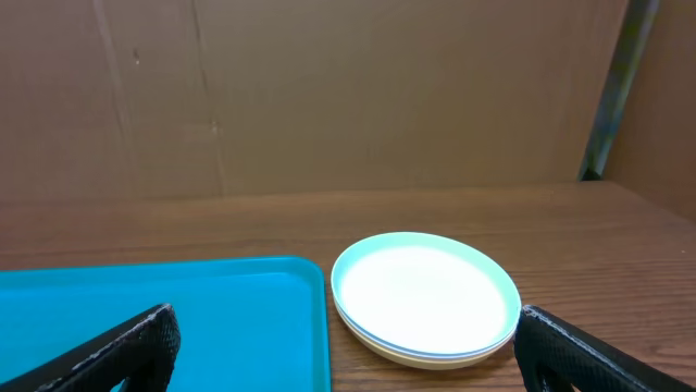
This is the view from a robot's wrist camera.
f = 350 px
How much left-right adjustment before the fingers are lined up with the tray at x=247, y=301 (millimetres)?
104 millimetres to the left, roughly.
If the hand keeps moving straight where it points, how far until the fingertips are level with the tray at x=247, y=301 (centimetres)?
Close to 21.8 centimetres.
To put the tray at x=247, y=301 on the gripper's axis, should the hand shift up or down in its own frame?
The gripper should go down.
